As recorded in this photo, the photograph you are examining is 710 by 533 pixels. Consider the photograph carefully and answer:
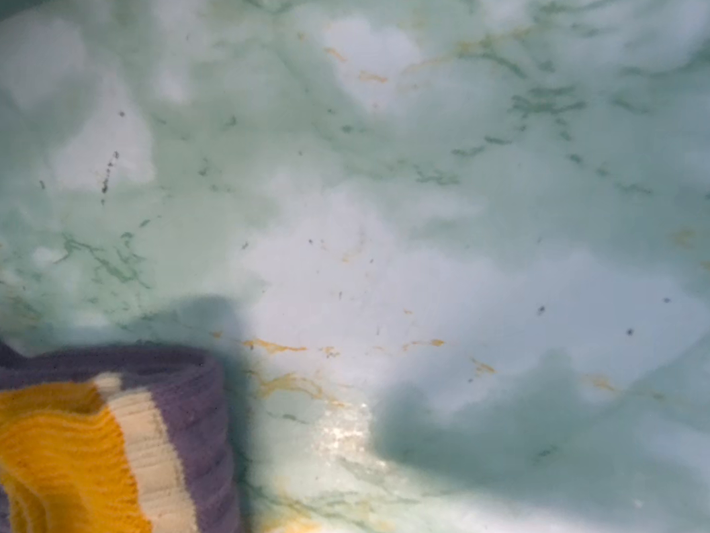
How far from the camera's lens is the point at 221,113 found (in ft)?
0.381

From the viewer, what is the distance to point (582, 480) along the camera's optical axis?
0.332 feet

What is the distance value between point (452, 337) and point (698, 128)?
60 mm

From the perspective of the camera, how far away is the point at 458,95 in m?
0.100

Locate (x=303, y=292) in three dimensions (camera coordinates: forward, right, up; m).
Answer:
(0.116, -0.013, -0.007)

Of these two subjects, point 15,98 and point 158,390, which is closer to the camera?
point 158,390

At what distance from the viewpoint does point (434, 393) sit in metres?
0.109

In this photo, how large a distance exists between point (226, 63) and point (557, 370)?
10.4cm

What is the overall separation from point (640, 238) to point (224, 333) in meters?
0.101

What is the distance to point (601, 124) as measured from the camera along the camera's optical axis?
9.3 cm

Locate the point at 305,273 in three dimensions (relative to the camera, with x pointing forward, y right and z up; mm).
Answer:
(115, -12, -2)

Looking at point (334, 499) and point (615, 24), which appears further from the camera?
point (334, 499)

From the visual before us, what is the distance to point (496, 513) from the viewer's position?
0.108 metres

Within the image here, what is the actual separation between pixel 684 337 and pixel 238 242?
0.103 metres

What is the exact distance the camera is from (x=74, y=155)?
0.430 feet

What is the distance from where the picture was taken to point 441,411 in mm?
109

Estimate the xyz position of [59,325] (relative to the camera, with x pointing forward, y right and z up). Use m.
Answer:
(0.142, -0.095, -0.018)

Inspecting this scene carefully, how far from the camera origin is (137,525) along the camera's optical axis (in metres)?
0.105

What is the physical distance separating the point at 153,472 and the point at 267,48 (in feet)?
0.324

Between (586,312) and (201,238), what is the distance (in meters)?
0.095

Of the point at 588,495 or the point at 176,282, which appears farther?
the point at 176,282
